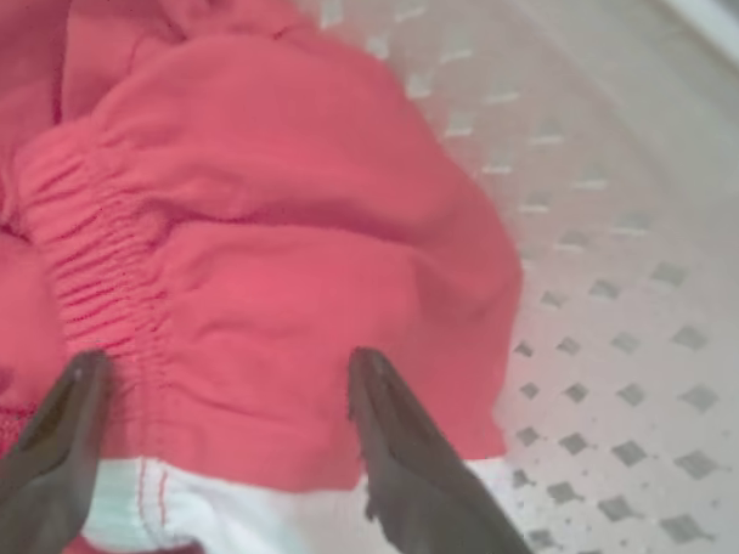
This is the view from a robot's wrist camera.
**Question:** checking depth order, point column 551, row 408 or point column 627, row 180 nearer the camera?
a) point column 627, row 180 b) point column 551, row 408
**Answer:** a

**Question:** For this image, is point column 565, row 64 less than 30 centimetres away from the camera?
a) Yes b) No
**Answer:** a

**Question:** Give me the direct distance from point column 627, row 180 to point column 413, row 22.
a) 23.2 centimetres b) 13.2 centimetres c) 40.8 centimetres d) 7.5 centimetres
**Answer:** d

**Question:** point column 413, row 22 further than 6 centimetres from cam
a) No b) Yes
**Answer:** b

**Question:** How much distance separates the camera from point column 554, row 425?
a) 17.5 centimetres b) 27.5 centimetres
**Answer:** b

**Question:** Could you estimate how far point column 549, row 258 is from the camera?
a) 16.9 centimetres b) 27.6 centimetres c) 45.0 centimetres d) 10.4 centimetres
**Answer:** b

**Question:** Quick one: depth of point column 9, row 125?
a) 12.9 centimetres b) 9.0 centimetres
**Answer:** a

